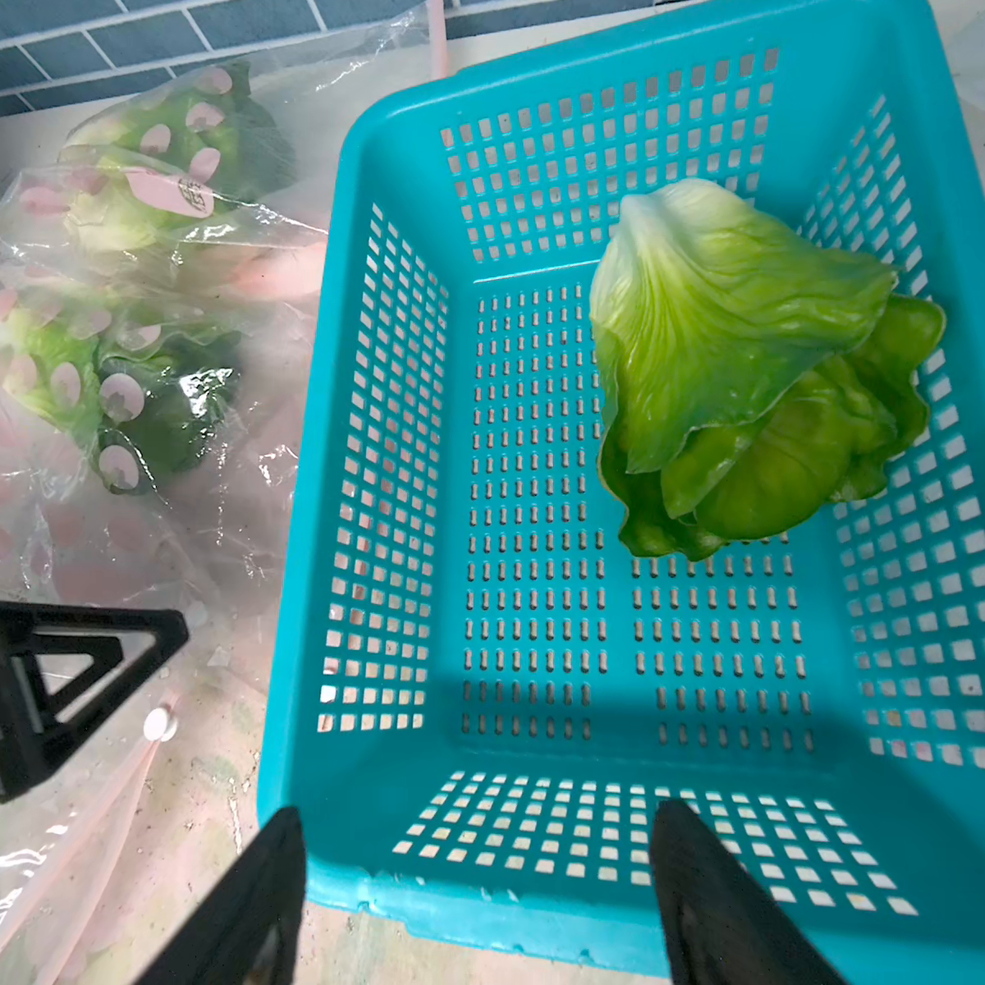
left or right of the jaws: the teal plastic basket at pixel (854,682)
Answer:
right
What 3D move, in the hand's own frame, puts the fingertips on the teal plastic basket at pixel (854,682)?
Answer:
16.7 centimeters right, then 8.2 centimeters down, then 12.4 centimeters forward
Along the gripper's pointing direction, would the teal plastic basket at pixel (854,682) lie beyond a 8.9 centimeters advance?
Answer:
Yep
